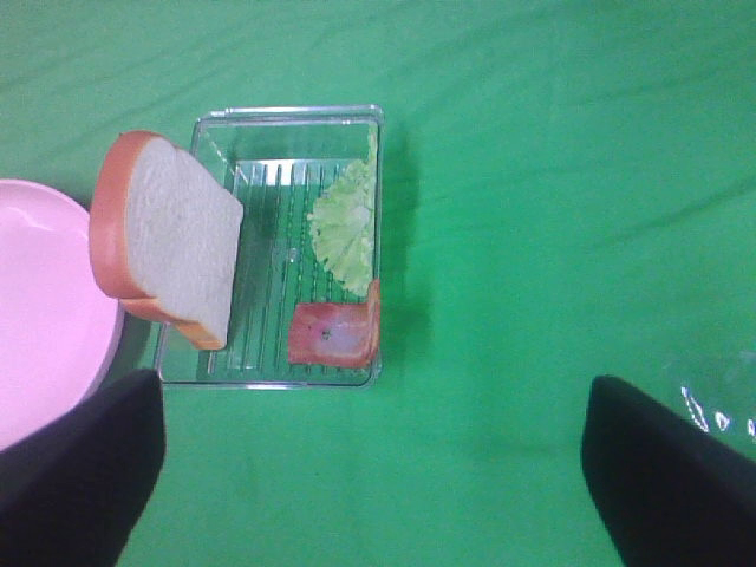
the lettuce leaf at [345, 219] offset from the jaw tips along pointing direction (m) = 0.31
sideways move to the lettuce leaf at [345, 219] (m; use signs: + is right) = -0.02
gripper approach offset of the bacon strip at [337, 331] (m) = 0.25
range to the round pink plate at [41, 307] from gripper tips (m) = 0.38
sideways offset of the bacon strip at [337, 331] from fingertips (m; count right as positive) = -0.02
